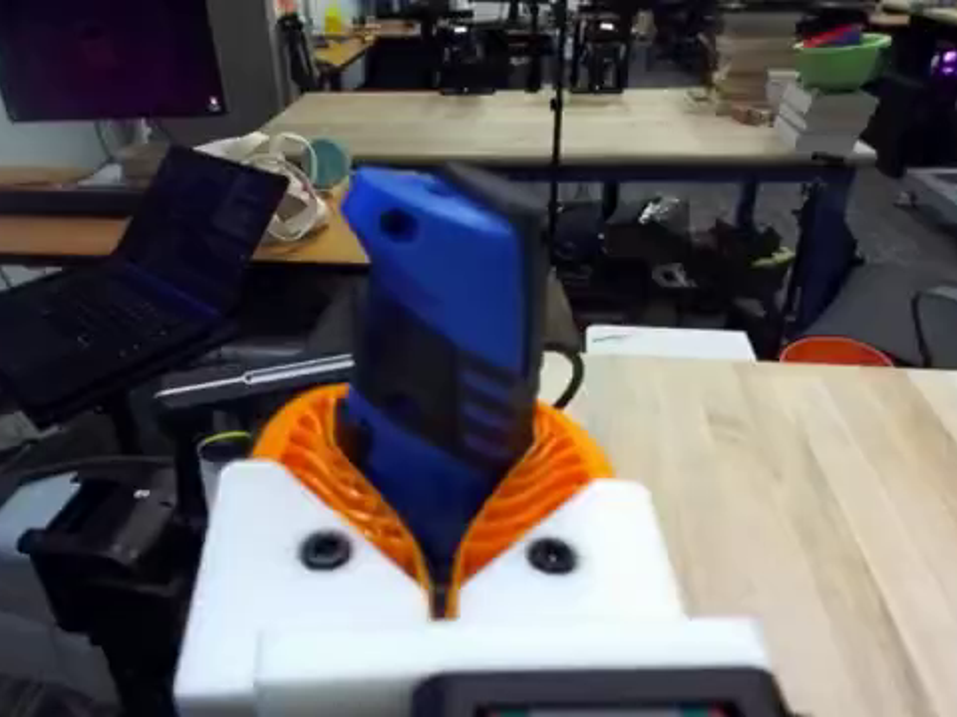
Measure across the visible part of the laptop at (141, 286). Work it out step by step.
Actual size ≈ 41.0 cm
Edges: (7, 387), (284, 179)
Apparent size = sqrt((284 - 7)^2 + (387 - 179)^2) = 346 px
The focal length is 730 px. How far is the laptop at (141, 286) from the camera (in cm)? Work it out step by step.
Depth = focal length * actual size / apparent size = 730 * 41.0 / 346 = 86.5 cm
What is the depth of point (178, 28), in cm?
170.5
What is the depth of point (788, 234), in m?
3.19
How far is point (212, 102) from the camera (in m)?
1.78
